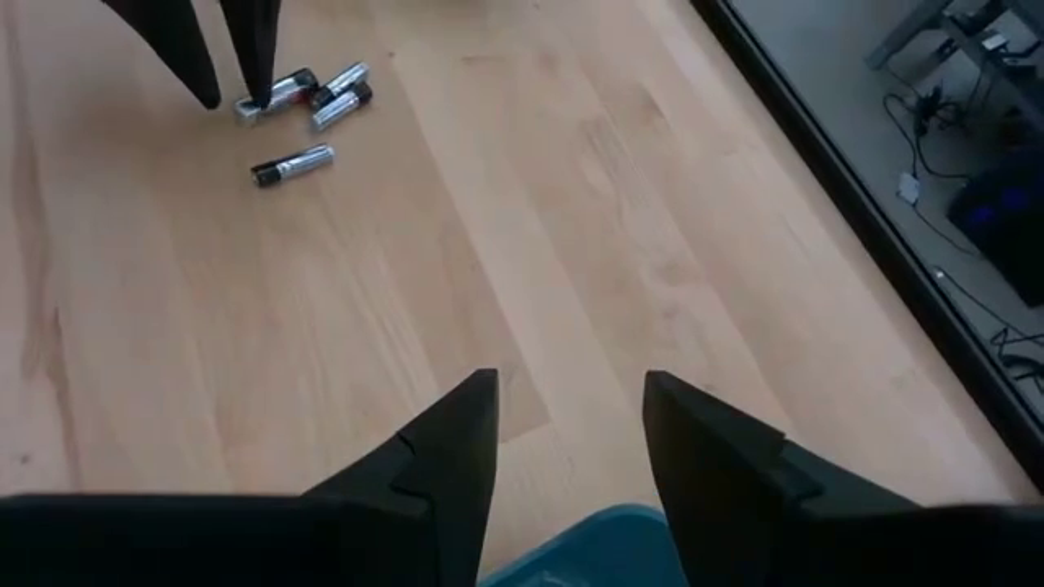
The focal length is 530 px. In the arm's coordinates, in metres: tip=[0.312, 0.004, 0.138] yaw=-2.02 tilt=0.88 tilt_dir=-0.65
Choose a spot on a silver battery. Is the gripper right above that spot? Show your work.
Silver battery: pixel (356, 97)
Spot straight below the gripper: (470, 494)
Gap right in the image ≈ -0.083 m
Gap up in the image ≈ 0.215 m
Image right, in the arm's axes = (cos(yaw), sin(yaw)) = (cos(-2.02), sin(-2.02)) = (-0.434, -0.901)
Image up, in the arm's axes = (-sin(yaw), cos(yaw)) = (0.901, -0.434)
Move = gap right × image right + gap up × image up = -0.083 × (-0.434, -0.901) + 0.215 × (0.901, -0.434) = (0.230, -0.019) m
Target = tip + move = (0.312, 0.004) + (0.230, -0.019) = (0.542, -0.015) m
Length of the move = √(0.230² + (-0.019)²) = 0.231 m
Lined up (within 0.02 m)? 0.231 ≥ 0.02, so no
